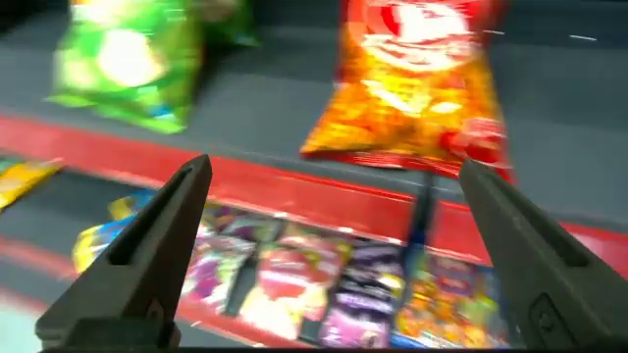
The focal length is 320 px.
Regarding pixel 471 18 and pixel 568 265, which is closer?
pixel 568 265

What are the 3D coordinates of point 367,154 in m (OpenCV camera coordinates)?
(0.039, -0.020, 0.239)

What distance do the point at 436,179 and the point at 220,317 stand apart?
47.0 cm

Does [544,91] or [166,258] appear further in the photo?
[544,91]

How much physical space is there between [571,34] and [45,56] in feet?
2.086

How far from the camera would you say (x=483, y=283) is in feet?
1.789

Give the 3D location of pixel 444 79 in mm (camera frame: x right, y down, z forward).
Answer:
(83, -65, 206)

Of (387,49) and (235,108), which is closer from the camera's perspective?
(387,49)

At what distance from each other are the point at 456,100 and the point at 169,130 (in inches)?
9.44

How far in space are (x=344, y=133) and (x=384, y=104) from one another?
33 millimetres

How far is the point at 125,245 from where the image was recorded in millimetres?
80

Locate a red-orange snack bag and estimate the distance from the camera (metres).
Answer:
[417, 88], 0.208 metres

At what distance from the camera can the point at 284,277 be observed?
571 millimetres

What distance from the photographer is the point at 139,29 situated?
0.284m

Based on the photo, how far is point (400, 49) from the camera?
0.691 feet

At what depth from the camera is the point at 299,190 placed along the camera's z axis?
0.829 feet

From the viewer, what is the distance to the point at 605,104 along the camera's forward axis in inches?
11.70

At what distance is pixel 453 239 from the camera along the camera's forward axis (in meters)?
0.223
